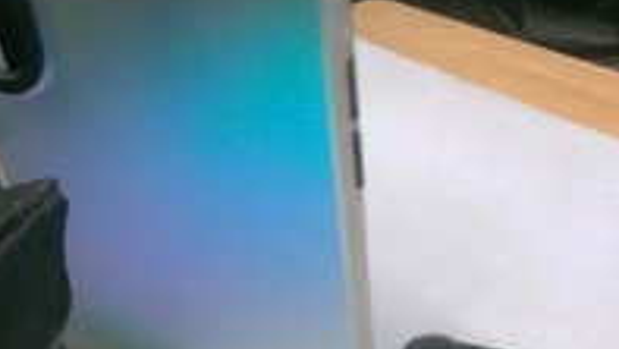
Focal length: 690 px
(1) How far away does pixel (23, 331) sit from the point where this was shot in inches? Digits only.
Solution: 3
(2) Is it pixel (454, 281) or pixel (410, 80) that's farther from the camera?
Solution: pixel (410, 80)
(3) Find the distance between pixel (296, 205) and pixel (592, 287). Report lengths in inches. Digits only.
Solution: 11
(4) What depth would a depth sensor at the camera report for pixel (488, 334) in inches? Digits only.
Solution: 13
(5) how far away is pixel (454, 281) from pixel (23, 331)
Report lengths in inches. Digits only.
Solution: 12
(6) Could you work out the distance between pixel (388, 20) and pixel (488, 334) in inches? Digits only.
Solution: 15
